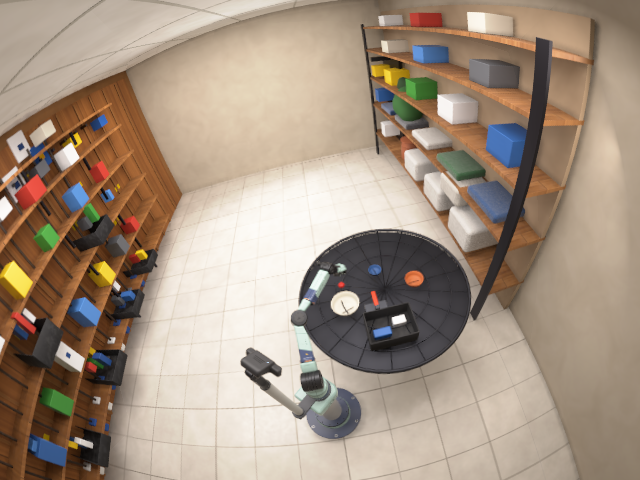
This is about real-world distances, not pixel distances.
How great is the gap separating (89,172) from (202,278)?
221.9cm

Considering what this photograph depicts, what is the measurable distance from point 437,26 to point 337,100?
2.81 m

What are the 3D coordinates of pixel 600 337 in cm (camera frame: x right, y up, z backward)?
(194.8, -67.7, -114.0)

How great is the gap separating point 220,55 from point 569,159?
501.3 cm

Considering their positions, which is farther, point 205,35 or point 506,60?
point 205,35

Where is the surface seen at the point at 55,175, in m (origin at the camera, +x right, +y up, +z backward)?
(-3.079, 0.751, -2.139)

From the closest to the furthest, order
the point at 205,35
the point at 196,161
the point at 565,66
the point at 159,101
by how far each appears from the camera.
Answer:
the point at 565,66 < the point at 205,35 < the point at 159,101 < the point at 196,161

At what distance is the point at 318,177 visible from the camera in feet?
16.16

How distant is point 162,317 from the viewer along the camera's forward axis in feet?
10.57

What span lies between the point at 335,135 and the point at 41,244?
16.599 feet

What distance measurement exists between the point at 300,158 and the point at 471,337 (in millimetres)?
4491

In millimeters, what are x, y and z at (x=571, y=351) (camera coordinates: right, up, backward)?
(2007, -890, -1449)

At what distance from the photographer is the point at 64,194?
215.4 centimetres

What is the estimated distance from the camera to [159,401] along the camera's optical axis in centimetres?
235.1

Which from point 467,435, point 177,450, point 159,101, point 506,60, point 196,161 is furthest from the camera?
point 196,161

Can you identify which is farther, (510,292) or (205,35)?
(205,35)

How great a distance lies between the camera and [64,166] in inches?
82.91

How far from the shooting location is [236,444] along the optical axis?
6.514ft

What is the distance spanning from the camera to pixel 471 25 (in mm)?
1383

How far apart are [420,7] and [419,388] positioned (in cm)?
405.3

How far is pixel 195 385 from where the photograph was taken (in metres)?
2.48

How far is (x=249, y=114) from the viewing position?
470.8 cm

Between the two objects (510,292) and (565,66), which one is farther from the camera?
(510,292)
